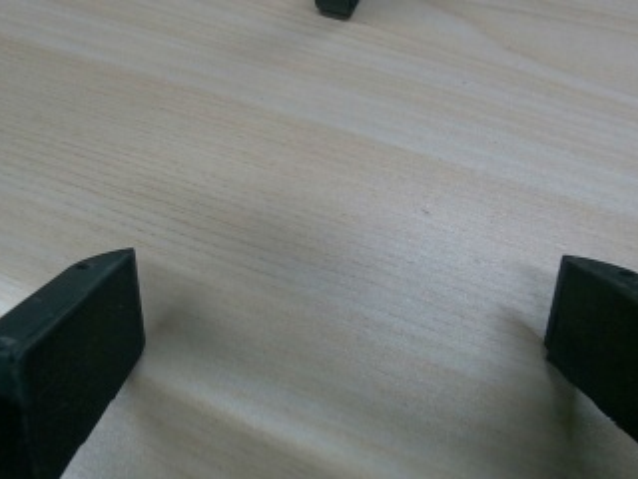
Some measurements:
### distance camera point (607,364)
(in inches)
~2.9 in

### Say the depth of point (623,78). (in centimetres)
~14.1 cm

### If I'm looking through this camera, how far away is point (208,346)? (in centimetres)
~9.8 cm

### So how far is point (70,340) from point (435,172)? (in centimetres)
~9.7 cm

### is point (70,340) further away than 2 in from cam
yes

